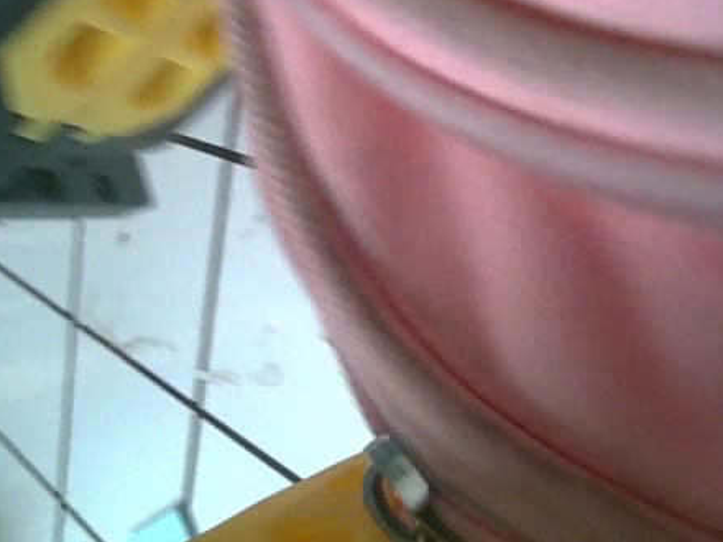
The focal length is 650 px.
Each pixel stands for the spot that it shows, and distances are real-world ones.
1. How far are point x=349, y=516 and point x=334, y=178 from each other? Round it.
2 inches
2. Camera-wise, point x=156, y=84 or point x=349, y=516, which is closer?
point x=349, y=516
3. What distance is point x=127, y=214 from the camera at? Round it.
6 inches
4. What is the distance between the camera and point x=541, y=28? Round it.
4 inches
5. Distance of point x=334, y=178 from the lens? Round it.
4 inches
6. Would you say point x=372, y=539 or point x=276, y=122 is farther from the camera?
point x=276, y=122
